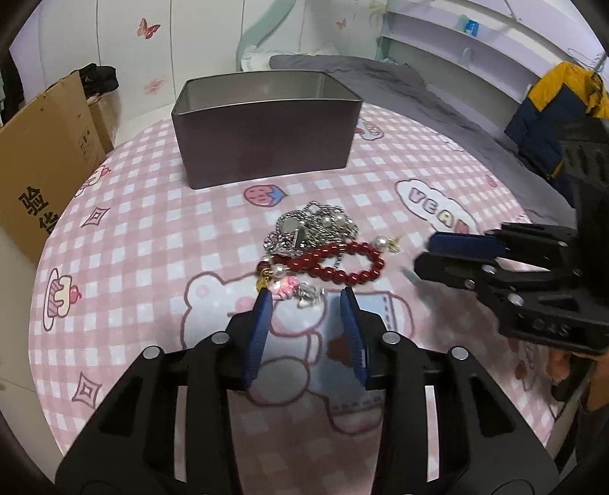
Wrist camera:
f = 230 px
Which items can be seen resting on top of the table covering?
A rectangular metal tin and a pile of jewellery
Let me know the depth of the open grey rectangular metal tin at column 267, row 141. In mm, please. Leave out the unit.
162
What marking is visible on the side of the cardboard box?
The side of the cardboard box bears black printed Chinese characters.
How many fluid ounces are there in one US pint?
There are 16 US fluid ounces in one US pint.
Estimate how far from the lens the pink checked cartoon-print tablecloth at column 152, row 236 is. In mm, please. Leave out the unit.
141
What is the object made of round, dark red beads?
A beaded bracelet
